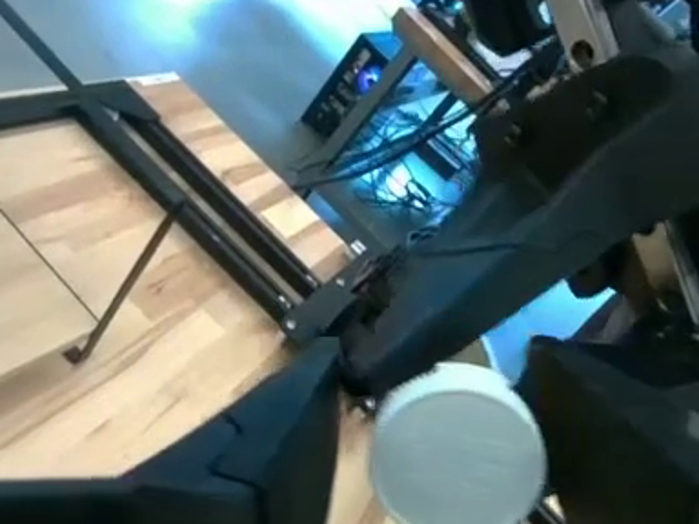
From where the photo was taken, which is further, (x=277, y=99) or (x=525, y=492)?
(x=277, y=99)

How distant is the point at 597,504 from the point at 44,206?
1.779ft

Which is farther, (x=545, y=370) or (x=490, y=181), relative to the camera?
(x=490, y=181)

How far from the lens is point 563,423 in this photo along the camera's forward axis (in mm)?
87

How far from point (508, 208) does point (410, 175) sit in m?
2.452

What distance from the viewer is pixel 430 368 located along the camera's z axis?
0.318 ft

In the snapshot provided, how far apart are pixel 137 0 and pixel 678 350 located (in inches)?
110.20

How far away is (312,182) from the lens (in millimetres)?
2143

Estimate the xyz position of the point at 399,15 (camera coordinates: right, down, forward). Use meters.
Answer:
(0.153, -0.742, 1.766)

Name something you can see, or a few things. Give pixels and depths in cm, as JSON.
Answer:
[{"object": "round white cap", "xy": [457, 463], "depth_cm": 8.5}]

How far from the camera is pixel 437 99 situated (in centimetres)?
266.0

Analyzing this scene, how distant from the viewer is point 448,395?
0.084 m

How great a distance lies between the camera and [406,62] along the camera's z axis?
5.851 ft

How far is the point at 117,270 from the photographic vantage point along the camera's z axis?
0.527 m

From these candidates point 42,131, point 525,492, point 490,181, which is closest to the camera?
point 525,492

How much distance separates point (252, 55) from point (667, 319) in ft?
9.475

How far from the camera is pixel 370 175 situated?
2.378 metres

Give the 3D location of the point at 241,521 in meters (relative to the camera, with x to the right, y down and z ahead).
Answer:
(-0.010, 0.024, 0.055)
